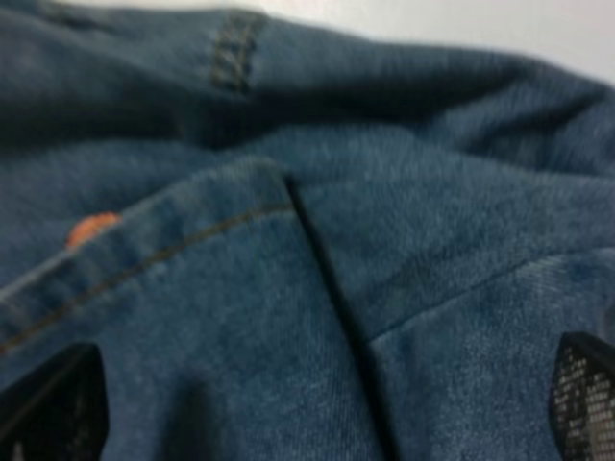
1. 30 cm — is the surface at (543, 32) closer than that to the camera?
Yep.
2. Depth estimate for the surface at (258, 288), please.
Maybe 14.7 cm.
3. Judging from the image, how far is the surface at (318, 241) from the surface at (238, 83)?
Around 4.9 cm, point to point.
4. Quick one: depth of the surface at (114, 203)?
Around 16.7 cm.
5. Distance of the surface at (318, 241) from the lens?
That's 15.6 cm.
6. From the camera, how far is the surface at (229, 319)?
14.5 cm from the camera.
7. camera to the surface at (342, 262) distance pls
That's 15.3 cm.
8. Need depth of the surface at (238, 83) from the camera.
Its depth is about 16.0 cm.
